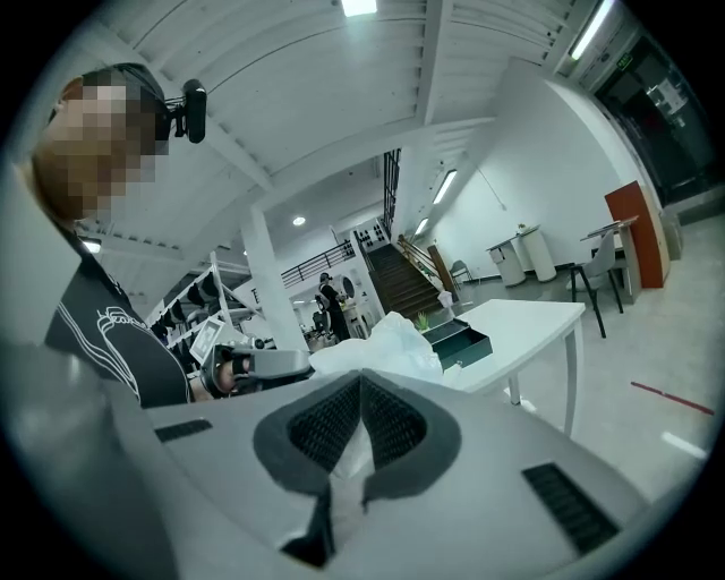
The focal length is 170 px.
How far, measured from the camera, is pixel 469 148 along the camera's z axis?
225.4 cm

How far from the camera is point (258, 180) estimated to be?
4.839 ft

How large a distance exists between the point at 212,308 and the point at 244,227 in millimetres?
986

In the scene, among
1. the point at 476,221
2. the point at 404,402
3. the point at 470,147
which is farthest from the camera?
the point at 476,221

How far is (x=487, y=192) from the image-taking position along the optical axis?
95.62 inches

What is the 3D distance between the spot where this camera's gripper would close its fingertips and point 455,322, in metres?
0.683

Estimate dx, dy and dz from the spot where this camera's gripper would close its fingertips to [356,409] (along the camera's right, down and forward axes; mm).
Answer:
(3, 27, -10)

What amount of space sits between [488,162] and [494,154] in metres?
0.191

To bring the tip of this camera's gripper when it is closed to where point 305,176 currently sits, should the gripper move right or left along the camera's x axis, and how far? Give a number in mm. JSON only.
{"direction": "left", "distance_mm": 622}

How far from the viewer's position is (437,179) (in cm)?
315.9

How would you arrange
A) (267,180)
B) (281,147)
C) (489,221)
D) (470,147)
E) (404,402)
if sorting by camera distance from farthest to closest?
(489,221) → (470,147) → (267,180) → (281,147) → (404,402)

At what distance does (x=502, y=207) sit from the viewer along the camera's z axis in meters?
2.279

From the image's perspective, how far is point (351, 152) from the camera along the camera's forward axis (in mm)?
1580

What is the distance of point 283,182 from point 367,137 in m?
1.070

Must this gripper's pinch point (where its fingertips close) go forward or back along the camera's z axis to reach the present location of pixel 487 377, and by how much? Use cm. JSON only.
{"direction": "forward", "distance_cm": 22.7}

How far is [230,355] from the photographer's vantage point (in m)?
0.170

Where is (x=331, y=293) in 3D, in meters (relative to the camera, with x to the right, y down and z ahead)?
(-0.638, 0.154, 3.446)

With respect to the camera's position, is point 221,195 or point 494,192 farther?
point 494,192

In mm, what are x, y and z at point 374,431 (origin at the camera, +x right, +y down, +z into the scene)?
(7, 88, 86)

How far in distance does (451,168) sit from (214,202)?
13.420ft

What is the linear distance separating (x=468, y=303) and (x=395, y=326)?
3169 millimetres

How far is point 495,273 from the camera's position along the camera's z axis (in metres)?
3.138

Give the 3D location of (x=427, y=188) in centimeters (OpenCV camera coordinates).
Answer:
(146.8, -221.1, 341.7)

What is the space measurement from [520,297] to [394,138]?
2.584 metres

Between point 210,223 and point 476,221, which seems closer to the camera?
point 210,223

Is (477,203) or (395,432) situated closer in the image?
(395,432)

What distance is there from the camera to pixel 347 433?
0.086 m
